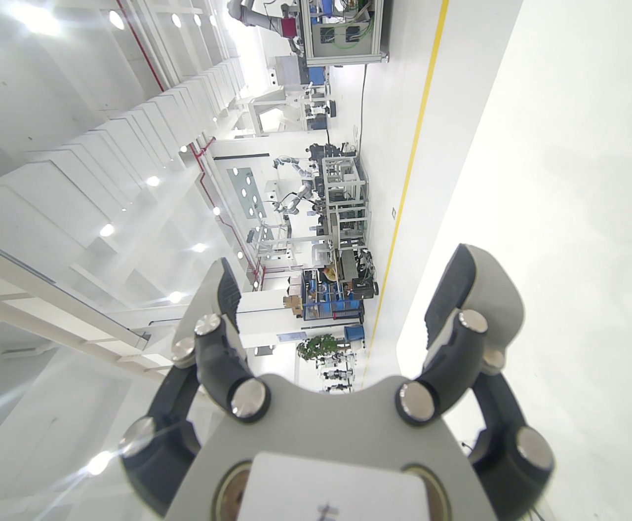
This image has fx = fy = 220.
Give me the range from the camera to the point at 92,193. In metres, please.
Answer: approximately 3.129 m
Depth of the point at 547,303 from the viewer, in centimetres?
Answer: approximately 23.0 cm
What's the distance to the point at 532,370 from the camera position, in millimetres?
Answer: approximately 255 mm
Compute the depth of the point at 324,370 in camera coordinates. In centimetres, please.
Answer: approximately 661.6 cm
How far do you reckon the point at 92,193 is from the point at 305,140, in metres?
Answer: approximately 4.396 m
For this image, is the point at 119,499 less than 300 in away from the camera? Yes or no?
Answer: yes
